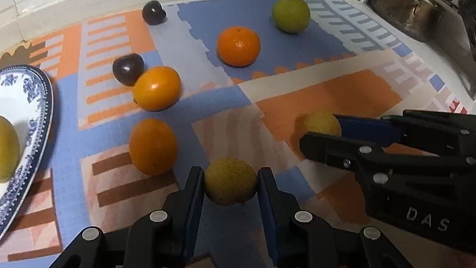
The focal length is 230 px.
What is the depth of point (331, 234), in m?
0.07
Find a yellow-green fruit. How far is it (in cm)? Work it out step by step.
Pixel: (229, 179)
Edges: (230, 157), (230, 204)
Apparent size = 204 - 157 = 47 px
Real size ≈ 2.4 cm
Depth = focal length × real size / apparent size = 230 × 2.4 / 47 = 11.7 cm
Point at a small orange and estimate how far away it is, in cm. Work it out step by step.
Pixel: (238, 44)
Edges: (216, 46), (260, 46)
Apparent size = 260 - 216 = 44 px
Real size ≈ 4.0 cm
Depth = focal length × real size / apparent size = 230 × 4.0 / 44 = 20.9 cm
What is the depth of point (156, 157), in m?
0.12
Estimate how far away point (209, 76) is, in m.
0.20
